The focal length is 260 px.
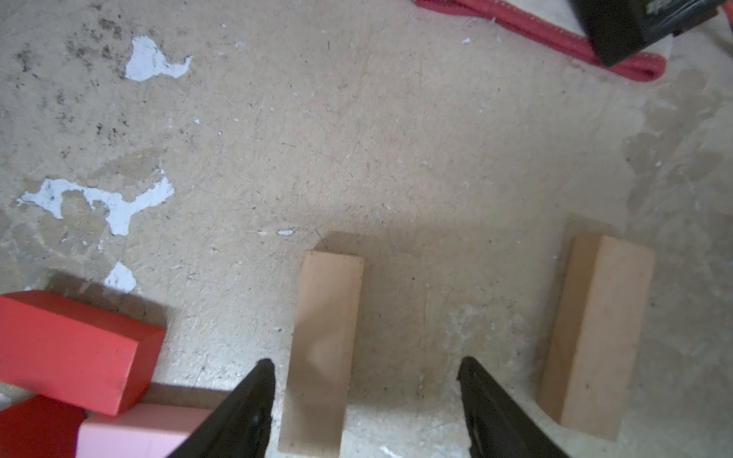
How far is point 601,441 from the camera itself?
115 millimetres

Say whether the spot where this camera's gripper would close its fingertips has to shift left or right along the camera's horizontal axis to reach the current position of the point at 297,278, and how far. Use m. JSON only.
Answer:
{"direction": "left", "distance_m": 0.030}

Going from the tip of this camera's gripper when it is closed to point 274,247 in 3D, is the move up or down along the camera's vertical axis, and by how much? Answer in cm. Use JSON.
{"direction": "up", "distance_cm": 4.2}

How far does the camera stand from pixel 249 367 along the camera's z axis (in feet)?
0.383

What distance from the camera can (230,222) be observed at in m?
0.120

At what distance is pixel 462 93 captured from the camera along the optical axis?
124 millimetres

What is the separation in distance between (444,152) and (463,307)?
0.223 feet

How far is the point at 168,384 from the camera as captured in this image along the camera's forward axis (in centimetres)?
11.7

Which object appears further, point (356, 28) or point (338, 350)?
point (356, 28)

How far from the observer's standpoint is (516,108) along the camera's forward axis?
0.124m

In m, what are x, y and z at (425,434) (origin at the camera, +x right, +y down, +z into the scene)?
(0.027, 0.087, 0.116)

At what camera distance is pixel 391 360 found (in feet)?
0.384

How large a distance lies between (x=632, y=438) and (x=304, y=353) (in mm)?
151

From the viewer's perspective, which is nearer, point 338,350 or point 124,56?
point 338,350

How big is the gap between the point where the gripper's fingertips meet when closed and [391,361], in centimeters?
2.7

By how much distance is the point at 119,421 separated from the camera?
0.106 metres

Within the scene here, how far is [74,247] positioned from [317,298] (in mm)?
117

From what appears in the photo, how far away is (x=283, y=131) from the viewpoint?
122mm

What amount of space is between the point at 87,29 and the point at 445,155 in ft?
0.591

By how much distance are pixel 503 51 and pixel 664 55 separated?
7.0 centimetres

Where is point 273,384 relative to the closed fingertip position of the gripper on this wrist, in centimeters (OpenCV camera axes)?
(-3.4, 0.5, 0.3)

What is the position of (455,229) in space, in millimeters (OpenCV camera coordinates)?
(42, 1, 120)

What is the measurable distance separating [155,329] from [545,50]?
21.9 cm

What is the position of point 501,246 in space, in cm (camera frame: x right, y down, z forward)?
(6.3, 0.8, 12.0)
